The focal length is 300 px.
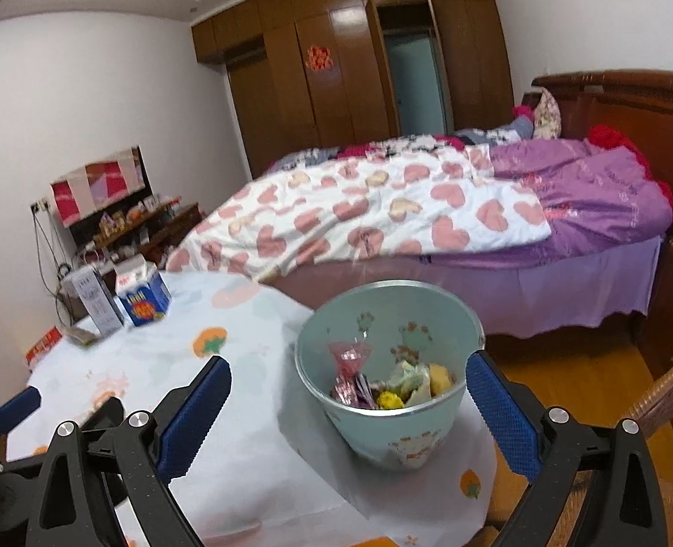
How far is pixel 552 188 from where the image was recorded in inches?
29.47

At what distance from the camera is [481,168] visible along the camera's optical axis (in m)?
1.079

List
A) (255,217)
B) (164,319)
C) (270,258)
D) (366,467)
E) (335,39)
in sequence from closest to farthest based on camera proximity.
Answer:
1. (366,467)
2. (164,319)
3. (270,258)
4. (255,217)
5. (335,39)

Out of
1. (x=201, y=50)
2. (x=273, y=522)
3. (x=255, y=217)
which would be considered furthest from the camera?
(x=201, y=50)

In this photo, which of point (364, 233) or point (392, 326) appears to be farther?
point (364, 233)

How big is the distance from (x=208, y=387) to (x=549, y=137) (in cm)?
200.6

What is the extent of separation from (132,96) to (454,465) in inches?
133.41

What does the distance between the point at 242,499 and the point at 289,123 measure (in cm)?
363.6

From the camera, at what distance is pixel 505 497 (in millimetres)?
458

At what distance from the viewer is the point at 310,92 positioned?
293.9cm

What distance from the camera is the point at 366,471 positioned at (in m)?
0.370

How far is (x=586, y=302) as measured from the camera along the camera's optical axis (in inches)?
28.08

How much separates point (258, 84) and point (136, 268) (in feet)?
13.200

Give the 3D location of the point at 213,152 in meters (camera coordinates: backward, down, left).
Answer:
(-3.391, -1.551, 1.593)

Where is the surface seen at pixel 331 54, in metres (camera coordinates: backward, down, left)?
(-2.650, -2.408, 0.077)

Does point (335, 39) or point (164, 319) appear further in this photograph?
point (335, 39)

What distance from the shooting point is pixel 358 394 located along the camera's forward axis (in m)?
0.398

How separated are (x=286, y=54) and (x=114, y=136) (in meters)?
2.077

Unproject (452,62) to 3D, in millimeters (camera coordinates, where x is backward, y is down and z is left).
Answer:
(-2425, -2257, -1219)

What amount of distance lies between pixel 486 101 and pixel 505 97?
0.250 meters

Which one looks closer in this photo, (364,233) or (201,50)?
(364,233)

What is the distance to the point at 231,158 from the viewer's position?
12.455 feet

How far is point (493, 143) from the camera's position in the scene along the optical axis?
1382 millimetres
